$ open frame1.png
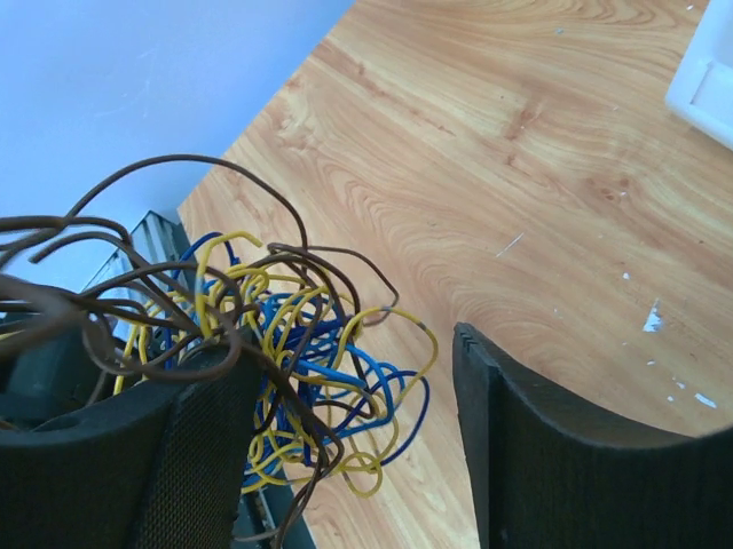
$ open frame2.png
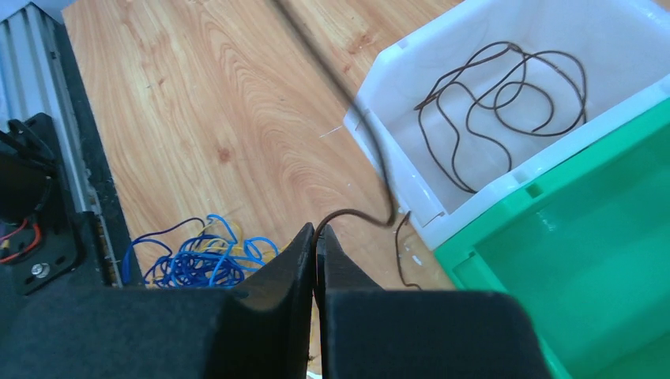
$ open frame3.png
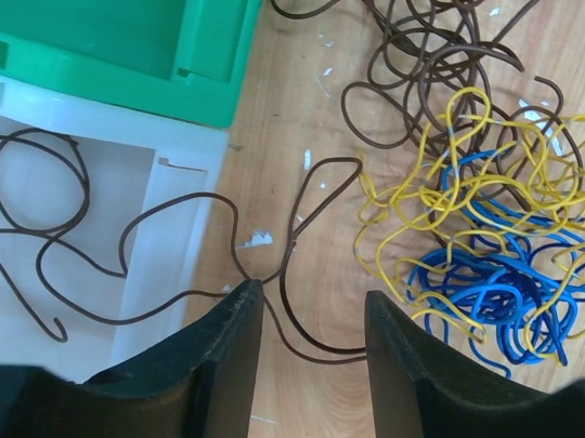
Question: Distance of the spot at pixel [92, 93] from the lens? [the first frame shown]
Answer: Looks like 53.3 cm.

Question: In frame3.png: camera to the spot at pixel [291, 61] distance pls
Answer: That's 19.9 cm.

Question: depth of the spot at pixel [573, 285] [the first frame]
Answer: I'd say 26.9 cm.

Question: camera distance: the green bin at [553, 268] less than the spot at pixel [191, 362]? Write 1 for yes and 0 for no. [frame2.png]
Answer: 0

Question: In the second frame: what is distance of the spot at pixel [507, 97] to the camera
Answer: I'd estimate 27.1 cm.

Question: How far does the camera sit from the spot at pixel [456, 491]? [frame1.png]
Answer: That's 8.3 cm.

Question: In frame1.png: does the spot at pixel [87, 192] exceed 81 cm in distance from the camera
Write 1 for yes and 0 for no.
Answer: 0

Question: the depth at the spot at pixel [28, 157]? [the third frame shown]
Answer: Its depth is about 20.3 cm.

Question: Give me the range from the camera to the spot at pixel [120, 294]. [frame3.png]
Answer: I'd say 21.6 cm.

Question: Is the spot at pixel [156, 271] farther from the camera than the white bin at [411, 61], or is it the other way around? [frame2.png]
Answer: Farther: the spot at pixel [156, 271]

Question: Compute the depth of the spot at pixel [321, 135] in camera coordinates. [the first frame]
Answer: I'd say 48.2 cm.

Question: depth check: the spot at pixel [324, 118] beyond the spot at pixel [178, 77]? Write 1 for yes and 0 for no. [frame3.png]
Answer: 1

